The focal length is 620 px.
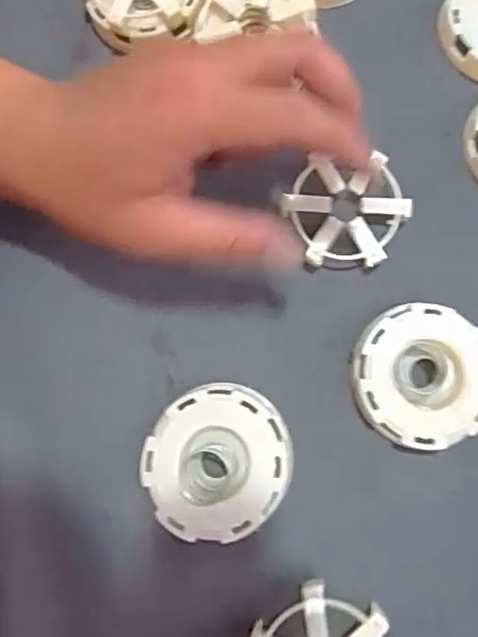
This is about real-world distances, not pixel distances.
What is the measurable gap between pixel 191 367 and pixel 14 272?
103 mm

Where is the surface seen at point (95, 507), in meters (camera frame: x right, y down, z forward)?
(-0.064, 0.083, 0.322)

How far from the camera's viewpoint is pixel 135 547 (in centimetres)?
31.8

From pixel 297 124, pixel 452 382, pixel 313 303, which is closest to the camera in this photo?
pixel 297 124

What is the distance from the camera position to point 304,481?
1.033 ft

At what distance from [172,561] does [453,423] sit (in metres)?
0.142

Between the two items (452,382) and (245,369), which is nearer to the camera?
(452,382)

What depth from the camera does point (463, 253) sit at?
0.312 meters

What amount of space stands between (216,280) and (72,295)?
73mm

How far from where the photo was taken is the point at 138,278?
329 mm

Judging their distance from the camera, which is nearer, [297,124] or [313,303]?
[297,124]

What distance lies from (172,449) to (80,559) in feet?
0.213

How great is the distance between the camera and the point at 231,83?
0.719 feet

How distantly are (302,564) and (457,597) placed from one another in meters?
0.071

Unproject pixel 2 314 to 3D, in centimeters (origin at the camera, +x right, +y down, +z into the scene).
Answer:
(-11.7, -0.6, 33.5)

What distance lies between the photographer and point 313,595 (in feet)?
0.961

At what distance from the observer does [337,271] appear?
0.316m

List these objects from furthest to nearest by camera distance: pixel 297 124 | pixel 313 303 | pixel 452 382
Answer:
pixel 313 303 > pixel 452 382 > pixel 297 124

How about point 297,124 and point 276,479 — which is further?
point 276,479

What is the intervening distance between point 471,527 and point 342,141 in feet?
0.629

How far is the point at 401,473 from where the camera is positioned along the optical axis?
0.309 m

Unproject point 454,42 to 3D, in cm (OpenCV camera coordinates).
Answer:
(11.6, -14.9, 30.5)

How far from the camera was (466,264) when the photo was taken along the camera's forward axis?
312 mm
